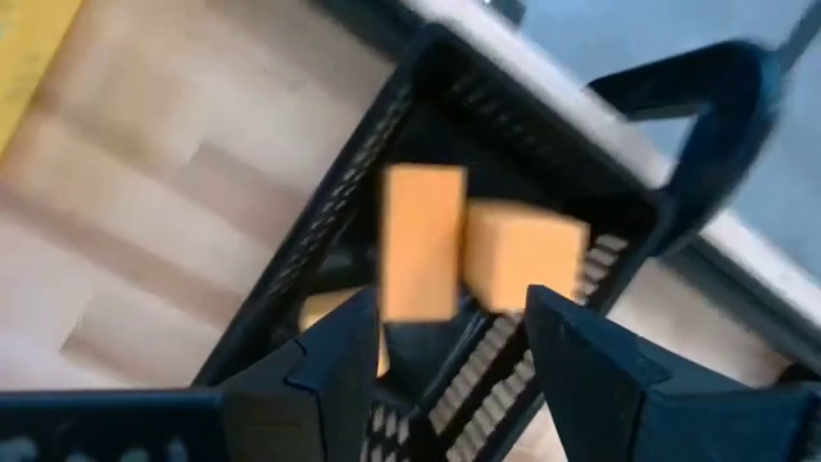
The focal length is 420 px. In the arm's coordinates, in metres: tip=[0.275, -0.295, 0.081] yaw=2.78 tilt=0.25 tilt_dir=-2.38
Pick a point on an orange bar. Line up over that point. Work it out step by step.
Orange bar: at (423, 241)
Going straight down, the gripper lands at: (430, 261)
Error right in the picture ≈ -0.003 m
Error up in the picture ≈ 0.007 m
Picture right, in the arm's axes = (cos(yaw), sin(yaw)) = (cos(2.78), sin(2.78)) = (-0.935, 0.354)
Picture up, in the arm's axes = (-sin(yaw), cos(yaw)) = (-0.354, -0.935)
Move = error right * picture right + error up * picture up = -0.003 * (-0.935, 0.354) + 0.007 * (-0.354, -0.935) = (0.000, -0.008) m
Goal = tip + move = (0.275, -0.295) + (0.000, -0.008) = (0.275, -0.303) m
Distance to move = sqrt(0.000^2 + (-0.008)^2) = 0.008 m
Lined up already (within 0.02 m)? 0.008 < 0.02, so yes
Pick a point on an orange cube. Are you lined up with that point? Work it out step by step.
Orange cube: at (525, 257)
Going straight down, the gripper lands at: (430, 261)
Error right in the picture ≈ 0.029 m
Error up in the picture ≈ 0.006 m
Picture right, in the arm's axes = (cos(yaw), sin(yaw)) = (cos(2.78), sin(2.78)) = (-0.935, 0.354)
Picture up, in the arm's axes = (-sin(yaw), cos(yaw)) = (-0.354, -0.935)
Move = error right * picture right + error up * picture up = 0.029 * (-0.935, 0.354) + 0.006 * (-0.354, -0.935) = (-0.029, 0.005) m
Goal = tip + move = (0.275, -0.295) + (-0.029, 0.005) = (0.246, -0.290) m
Distance to move = sqrt((-0.029)^2 + 0.005^2) = 0.029 m
Lined up (within 0.02 m)? 0.029 >= 0.02, so no
